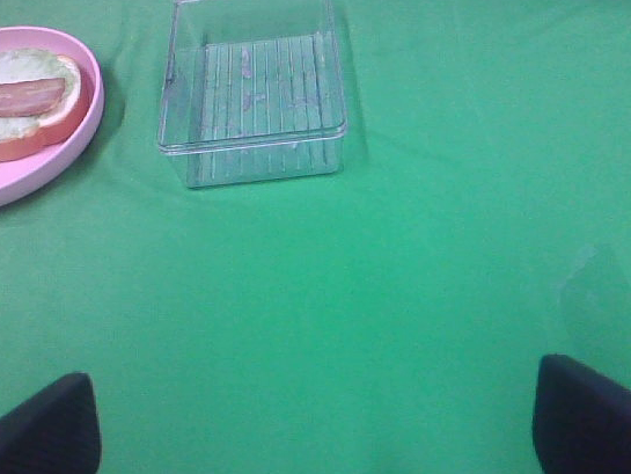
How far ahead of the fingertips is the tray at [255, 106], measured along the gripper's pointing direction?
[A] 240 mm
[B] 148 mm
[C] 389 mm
C
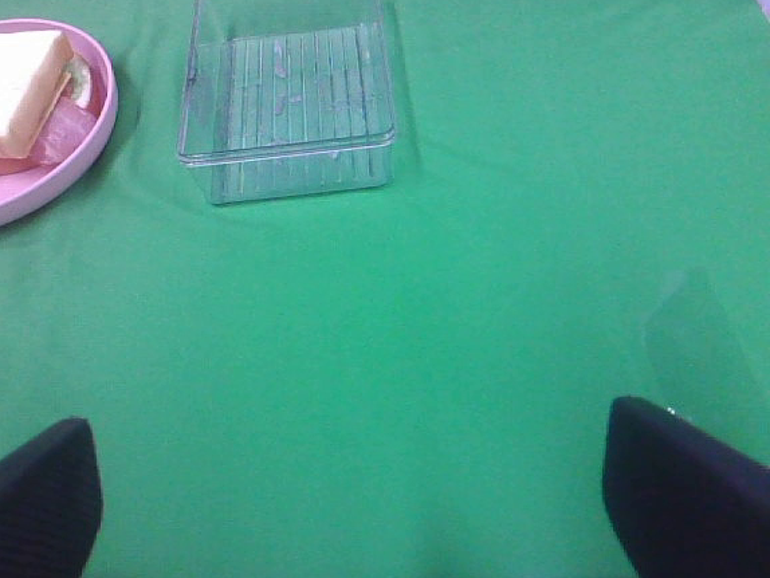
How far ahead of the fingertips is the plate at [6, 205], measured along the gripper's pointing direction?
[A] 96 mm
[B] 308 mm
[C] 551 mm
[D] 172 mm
B
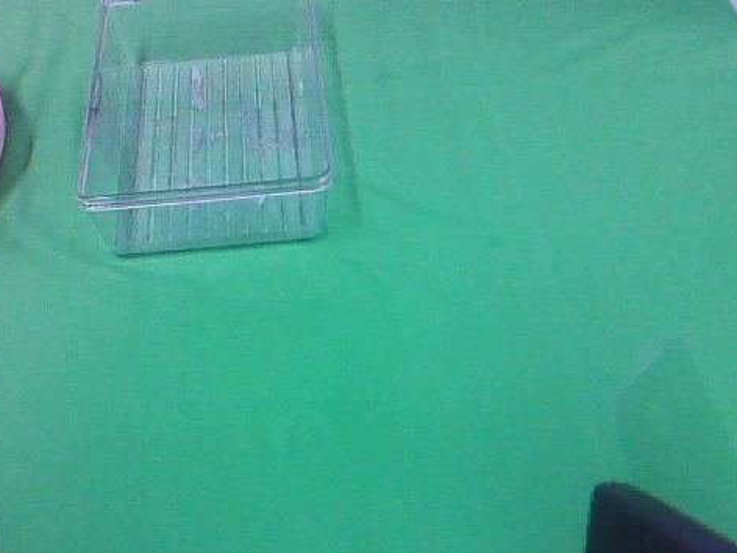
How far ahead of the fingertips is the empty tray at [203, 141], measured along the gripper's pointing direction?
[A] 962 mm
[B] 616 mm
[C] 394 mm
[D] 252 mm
C
